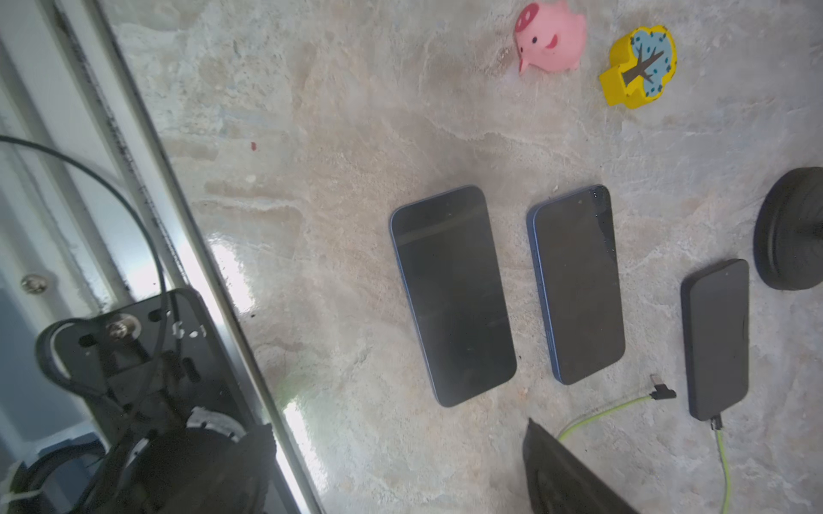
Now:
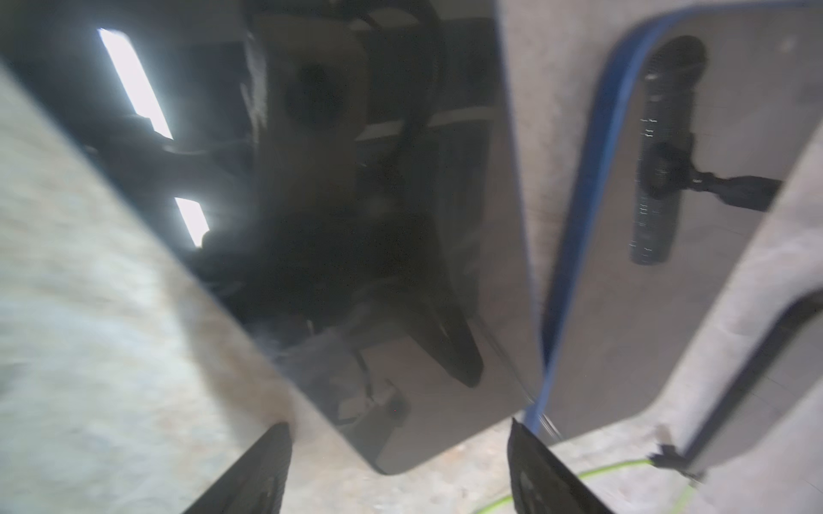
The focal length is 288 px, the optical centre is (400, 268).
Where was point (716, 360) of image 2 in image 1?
[658, 322]
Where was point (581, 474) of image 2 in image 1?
[614, 418]
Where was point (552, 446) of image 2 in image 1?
[580, 391]
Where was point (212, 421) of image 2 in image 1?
[420, 371]
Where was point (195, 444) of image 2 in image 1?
[414, 384]
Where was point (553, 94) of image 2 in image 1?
[514, 230]
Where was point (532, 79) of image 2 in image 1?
[507, 228]
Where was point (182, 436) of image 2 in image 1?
[410, 379]
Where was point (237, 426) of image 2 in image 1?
[429, 374]
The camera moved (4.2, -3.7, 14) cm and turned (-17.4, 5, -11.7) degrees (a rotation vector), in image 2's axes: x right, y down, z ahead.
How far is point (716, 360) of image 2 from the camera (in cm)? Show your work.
Same point in image 1: (658, 322)
Lens distortion: small
Corrected for the turn = (658, 322) rotated by (17.4, -5, 11.7) degrees = (603, 278)
Disparity in x = 603 - 716 = -113 px
Pixels from centre = 603 - 400 = 203 px
Depth = (focal length · move right - pixels from centre · move ahead) / disparity = (288 · 4.2 - 203 · 14) / (-113) = (1209.6 - 2842) / (-113) = -1632.4 / (-113) = 14.4 cm
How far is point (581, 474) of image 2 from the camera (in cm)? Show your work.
Same point in image 1: (614, 418)
Lens distortion: small, but non-square pixels can throw off triangulation
Depth ≈ 16.8 cm
